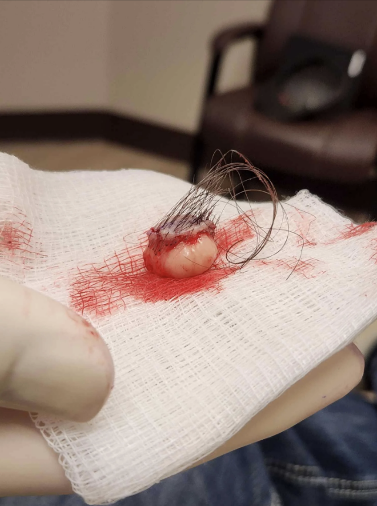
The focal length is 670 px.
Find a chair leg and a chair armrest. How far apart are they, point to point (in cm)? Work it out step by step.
Chair leg: at (196, 158), depth ≈ 208.8 cm
Chair armrest: at (236, 34), depth ≈ 205.2 cm
Offset in the image plane ≈ 39.2 cm
Depth offset = 208.8 − 205.2 = 3.6 cm
Total distance = √(offset in the image plane² + depth offset²) = √(39.2² + 3.6²) = 39.4 cm
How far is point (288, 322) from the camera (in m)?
1.054
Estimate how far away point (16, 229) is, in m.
1.131
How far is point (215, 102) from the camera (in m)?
1.971
